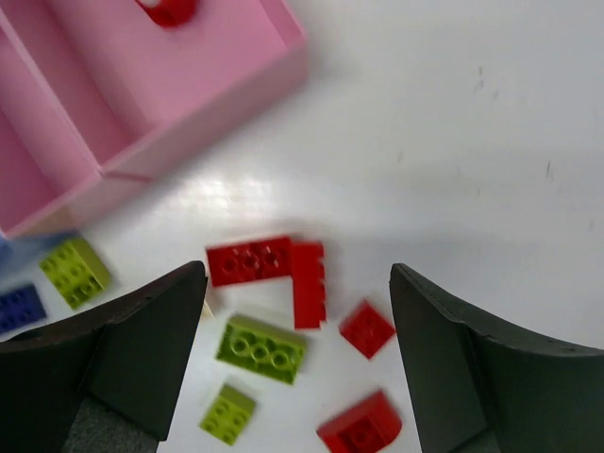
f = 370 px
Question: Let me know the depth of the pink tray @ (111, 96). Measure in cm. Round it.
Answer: 29

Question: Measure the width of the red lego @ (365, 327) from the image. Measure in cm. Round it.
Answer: 3

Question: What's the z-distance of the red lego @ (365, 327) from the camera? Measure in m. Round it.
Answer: 0.28

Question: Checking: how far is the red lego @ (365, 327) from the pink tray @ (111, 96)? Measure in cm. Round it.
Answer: 26

